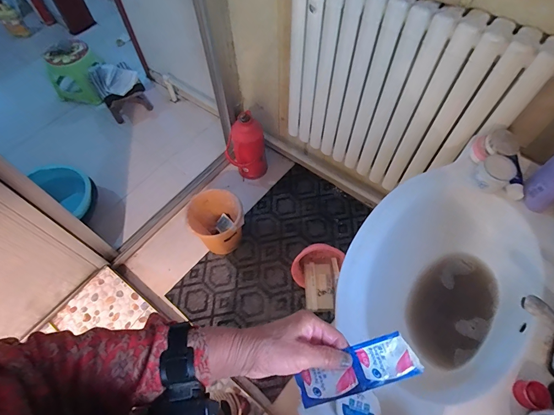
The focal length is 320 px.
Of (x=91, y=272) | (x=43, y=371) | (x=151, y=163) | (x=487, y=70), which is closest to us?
(x=43, y=371)

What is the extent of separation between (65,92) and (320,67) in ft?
5.716

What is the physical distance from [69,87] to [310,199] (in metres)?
1.709

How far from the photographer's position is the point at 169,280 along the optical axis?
1.510 m

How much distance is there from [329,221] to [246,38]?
0.959 metres

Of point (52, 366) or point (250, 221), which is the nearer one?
point (52, 366)

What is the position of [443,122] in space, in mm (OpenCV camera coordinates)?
(510, -260, 981)

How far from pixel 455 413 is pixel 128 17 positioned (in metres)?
2.497

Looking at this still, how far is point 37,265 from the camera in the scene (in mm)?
1309

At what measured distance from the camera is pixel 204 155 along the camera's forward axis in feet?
6.580

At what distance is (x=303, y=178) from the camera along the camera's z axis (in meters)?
1.814

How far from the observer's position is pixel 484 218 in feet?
2.668

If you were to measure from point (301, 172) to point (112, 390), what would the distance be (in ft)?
5.239

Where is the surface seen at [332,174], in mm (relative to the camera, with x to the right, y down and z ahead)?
(291, -173, 1667)

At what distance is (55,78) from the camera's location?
1.994 metres

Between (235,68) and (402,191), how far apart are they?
110.9 centimetres

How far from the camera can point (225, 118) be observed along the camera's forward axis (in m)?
1.743

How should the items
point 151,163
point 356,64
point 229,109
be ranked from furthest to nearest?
point 151,163, point 229,109, point 356,64

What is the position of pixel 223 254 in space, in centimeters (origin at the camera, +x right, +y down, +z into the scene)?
(-26.0, 22.8, 155.3)

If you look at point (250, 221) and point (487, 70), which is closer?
point (487, 70)

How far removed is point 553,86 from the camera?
2.716ft

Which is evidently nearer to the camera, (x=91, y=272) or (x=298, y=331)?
(x=298, y=331)

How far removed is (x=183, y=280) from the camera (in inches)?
59.51
